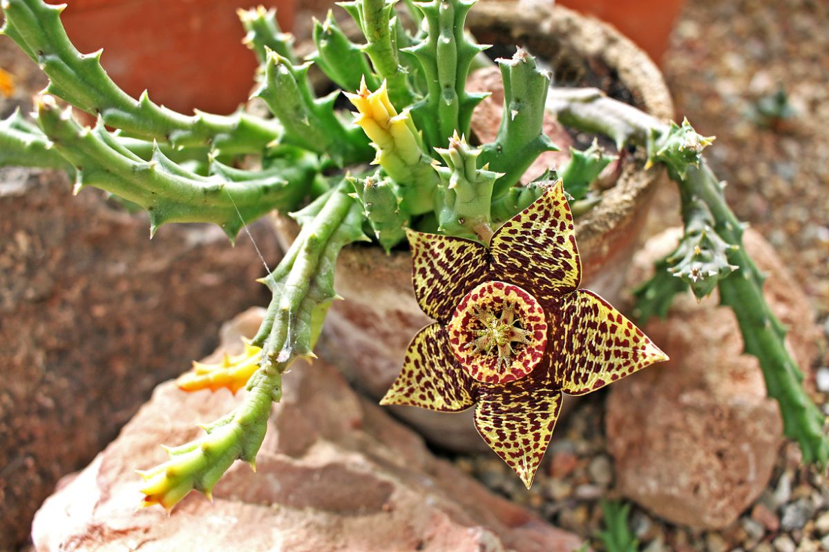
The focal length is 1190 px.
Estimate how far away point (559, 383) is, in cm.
26.6
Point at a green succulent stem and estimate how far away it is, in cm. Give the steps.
Position in the image: (276, 344)
Endpoints: (171, 506), (351, 198)
Size in the image = √((351 − 171)² + (506 − 198)²) = 357 px
Actual size ≈ 7.8 cm
Distance = focal length × actual size ÷ size in the image = 1190 × 7.8 ÷ 357 = 26.0 cm
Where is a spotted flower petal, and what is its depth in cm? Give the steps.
Position in the image: (539, 248)
Endpoints: (533, 294), (556, 182)
Size in the image = √((556 − 533)² + (294 − 182)²) = 114 px
Actual size ≈ 2.5 cm
Distance = focal length × actual size ÷ size in the image = 1190 × 2.5 ÷ 114 = 26.1 cm
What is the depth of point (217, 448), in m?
0.246
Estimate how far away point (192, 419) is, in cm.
32.6
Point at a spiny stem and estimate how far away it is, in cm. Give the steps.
Position in the image: (164, 178)
Endpoints: (45, 133), (289, 208)
Size in the image = √((289 − 45)² + (208 − 133)²) = 255 px
Actual size ≈ 5.5 cm
Distance = focal length × actual size ÷ size in the image = 1190 × 5.5 ÷ 255 = 25.7 cm
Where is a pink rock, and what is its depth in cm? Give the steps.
Position in the image: (703, 403)
Endpoints: (671, 519), (755, 234)
Size in the image = √((755 − 671)² + (519 − 234)²) = 297 px
Actual size ≈ 8.8 cm
Distance = focal length × actual size ÷ size in the image = 1190 × 8.8 ÷ 297 = 35.3 cm
